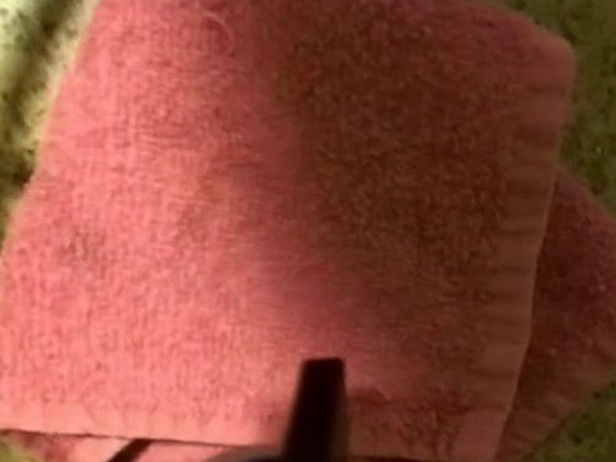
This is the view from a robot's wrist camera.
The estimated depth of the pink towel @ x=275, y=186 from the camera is 0.21 meters.
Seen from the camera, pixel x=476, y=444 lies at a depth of 0.21 meters.
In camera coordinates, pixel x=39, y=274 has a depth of 0.21 meters.
